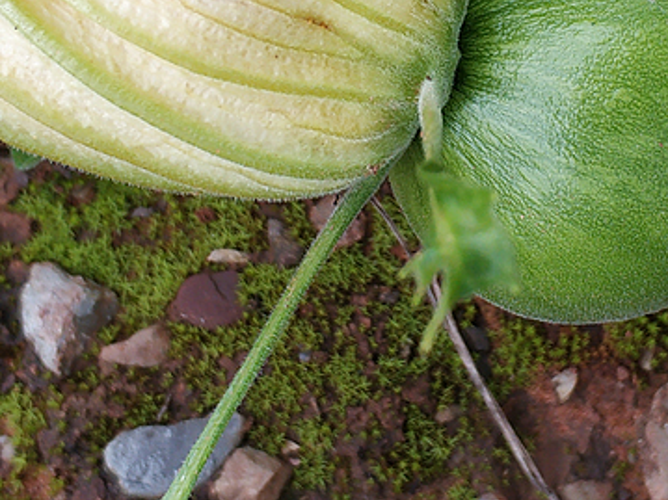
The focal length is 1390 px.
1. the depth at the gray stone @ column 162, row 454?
23 cm.
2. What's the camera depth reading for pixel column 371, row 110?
17 cm.
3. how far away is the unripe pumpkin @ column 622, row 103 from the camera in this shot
18 cm.
